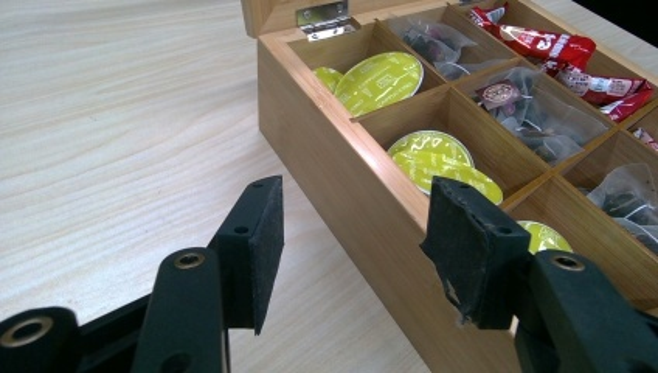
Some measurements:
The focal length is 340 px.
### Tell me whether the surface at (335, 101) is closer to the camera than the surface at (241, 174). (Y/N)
Y.

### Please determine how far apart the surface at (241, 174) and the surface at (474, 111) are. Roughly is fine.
15cm.

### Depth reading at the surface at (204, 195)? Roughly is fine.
21cm.

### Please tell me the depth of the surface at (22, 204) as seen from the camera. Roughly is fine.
19cm.

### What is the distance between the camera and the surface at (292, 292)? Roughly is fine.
18cm.

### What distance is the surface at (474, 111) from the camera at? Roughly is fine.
18cm.

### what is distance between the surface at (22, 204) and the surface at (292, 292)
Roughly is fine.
16cm.

